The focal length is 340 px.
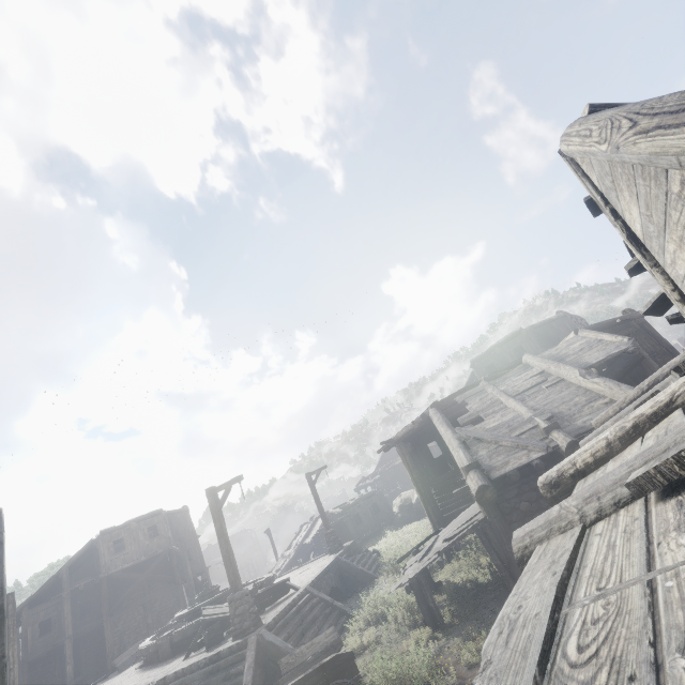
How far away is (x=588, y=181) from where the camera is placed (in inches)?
183

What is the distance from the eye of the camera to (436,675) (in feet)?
22.3

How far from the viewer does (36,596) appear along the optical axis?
25984 millimetres

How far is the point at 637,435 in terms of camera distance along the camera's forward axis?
143 inches

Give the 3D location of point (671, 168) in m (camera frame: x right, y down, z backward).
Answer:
(2.09, -1.10, -2.17)

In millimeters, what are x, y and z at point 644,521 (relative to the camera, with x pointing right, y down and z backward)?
(1667, 989, -1889)

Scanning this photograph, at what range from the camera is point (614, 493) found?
234 centimetres

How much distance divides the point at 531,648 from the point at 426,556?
413 inches

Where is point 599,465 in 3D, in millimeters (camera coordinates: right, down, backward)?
(2880, 1371, -3832)

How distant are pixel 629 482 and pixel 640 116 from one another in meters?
2.49

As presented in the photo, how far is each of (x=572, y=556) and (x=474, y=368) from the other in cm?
2572

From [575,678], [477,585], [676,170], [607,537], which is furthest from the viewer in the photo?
[477,585]

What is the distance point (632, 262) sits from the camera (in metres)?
5.76

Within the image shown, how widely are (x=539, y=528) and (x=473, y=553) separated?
39.5 ft

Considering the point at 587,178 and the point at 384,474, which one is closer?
the point at 587,178

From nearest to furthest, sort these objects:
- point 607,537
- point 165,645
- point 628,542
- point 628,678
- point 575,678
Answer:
1. point 628,678
2. point 575,678
3. point 628,542
4. point 607,537
5. point 165,645

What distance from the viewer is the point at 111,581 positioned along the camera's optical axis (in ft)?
87.5

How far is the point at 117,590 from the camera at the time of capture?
26.5 m

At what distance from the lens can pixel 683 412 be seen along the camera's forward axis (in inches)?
123

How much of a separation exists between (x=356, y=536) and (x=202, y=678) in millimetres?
22111

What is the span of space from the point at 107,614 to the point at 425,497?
27155 millimetres

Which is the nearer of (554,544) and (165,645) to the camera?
(554,544)
